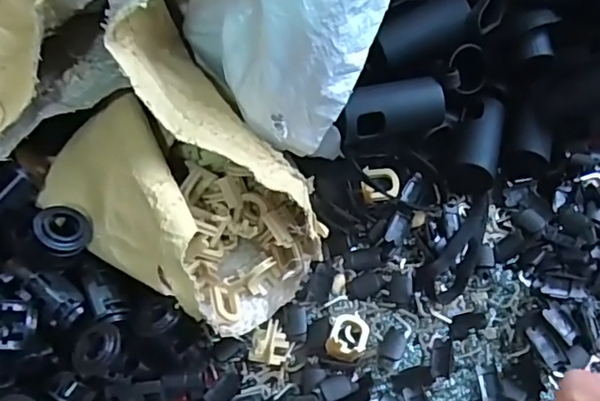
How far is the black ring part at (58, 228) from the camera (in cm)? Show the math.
Endpoints: (32, 231), (92, 231)
Actual size: about 3.3 cm
Size in the image = 92 - 32 = 60 px
Focal length: about 560 px
Depth = focal length * actual size / size in the image = 560 * 3.3 / 60 = 30.8 cm
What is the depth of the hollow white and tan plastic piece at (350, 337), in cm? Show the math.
Endpoints: (347, 313), (347, 361)
Actual size: about 2.8 cm
Size in the image = 361 - 313 = 48 px
Depth = focal length * actual size / size in the image = 560 * 2.8 / 48 = 32.7 cm
